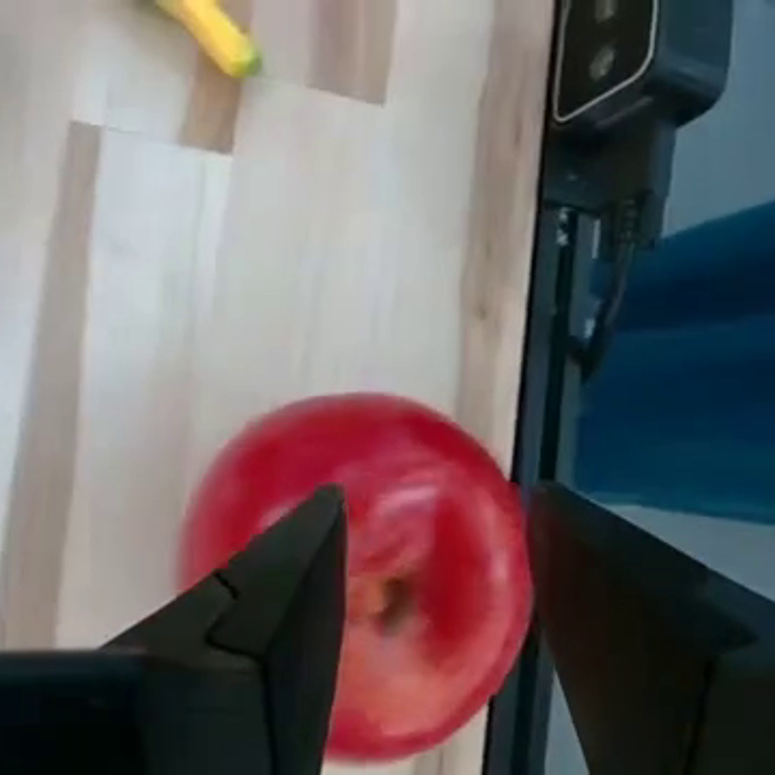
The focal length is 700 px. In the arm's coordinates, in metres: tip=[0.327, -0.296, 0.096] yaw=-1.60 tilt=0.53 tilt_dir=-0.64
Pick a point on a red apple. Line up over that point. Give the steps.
Red apple: pixel (367, 565)
Where the gripper would land: (369, 501)
Offset right in the image: about 0.000 m
Offset up in the image: about -0.013 m
Image right, in the arm's axes = (cos(yaw), sin(yaw)) = (cos(-1.60), sin(-1.60)) = (-0.029, -1.000)
Image up, in the arm's axes = (-sin(yaw), cos(yaw)) = (1.000, -0.029)
Move = offset right * image right + offset up * image up = 0.000 * (-0.029, -1.000) + (-0.013) * (1.000, -0.029) = (-0.013, 0.000) m
Goal = tip + move = (0.327, -0.296) + (-0.013, 0.000) = (0.314, -0.296) m
Distance to move = sqrt((-0.013)^2 + 0.000^2) = 0.013 m
Already lined up (within 0.02 m)? 0.013 < 0.02, so yes
